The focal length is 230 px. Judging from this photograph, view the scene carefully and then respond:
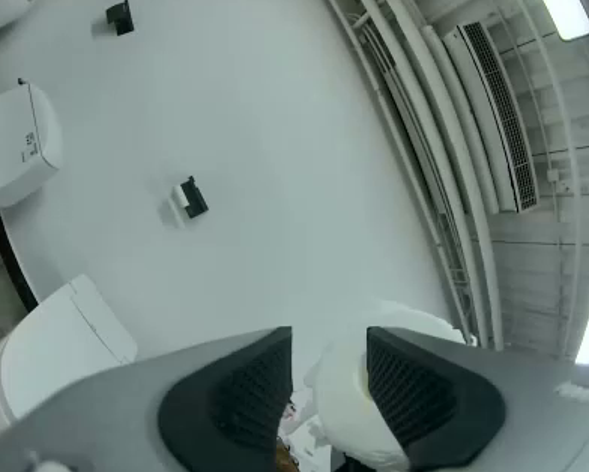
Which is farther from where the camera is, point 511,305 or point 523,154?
point 511,305

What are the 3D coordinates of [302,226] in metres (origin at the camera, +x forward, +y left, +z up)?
(1.410, -0.050, 0.060)

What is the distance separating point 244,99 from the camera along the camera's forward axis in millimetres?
1242

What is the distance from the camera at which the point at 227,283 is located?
1.25 metres

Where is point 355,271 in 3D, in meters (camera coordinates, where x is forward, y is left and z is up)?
(1.570, -0.428, -0.257)

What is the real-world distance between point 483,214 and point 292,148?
1471 mm

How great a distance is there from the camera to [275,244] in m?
1.35

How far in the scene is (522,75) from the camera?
82.2cm

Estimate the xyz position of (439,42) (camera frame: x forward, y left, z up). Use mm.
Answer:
(1013, -916, 1304)

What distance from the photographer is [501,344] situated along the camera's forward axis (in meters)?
1.68

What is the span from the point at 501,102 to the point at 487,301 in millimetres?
1791

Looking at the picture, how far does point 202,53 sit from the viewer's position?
3.694 ft

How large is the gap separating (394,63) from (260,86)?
3.455 feet

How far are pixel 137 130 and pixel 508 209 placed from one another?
245.9cm

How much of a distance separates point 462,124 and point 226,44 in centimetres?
166.6

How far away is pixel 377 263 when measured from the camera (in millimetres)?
1650

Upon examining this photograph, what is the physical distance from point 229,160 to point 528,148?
6.267 feet

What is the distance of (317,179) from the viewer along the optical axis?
56.53 inches

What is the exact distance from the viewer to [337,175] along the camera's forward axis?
58.72 inches

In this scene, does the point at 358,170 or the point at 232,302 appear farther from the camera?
the point at 358,170

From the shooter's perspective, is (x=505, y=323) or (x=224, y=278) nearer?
(x=224, y=278)
